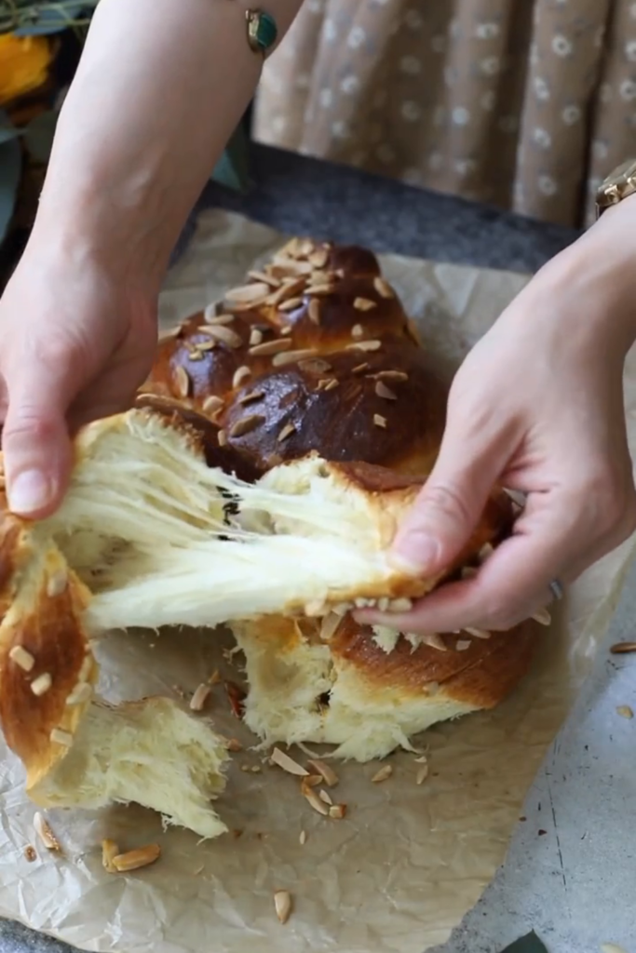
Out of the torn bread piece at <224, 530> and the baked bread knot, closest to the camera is the torn bread piece.
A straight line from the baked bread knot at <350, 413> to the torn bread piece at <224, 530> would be 14.0 cm long.
